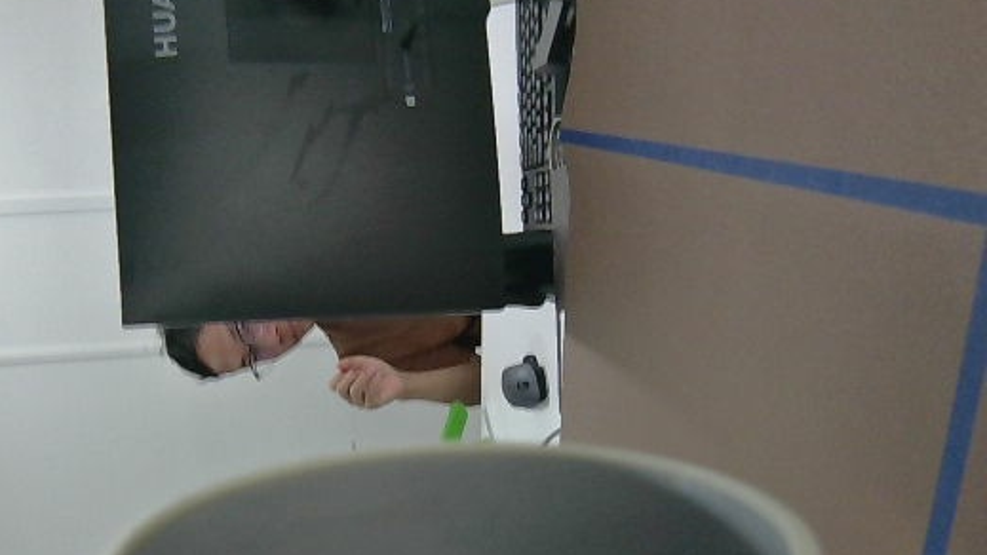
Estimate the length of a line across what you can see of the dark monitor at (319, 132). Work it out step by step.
True span ≈ 31.2 cm
Opposite edges: (112, 142), (492, 124)
Apparent span = √((492 - 112)² + (142 - 124)²) = 380 px
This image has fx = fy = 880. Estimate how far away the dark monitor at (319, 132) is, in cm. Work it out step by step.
Depth = focal length × true span / apparent span = 880 × 31.2 / 380 = 72.3 cm
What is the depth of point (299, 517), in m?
0.137
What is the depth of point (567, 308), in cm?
68.6
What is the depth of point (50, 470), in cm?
265.6
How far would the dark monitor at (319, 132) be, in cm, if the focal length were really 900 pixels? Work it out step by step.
Depth = focal length × true span / apparent span = 900 × 31.2 / 380 = 73.9 cm
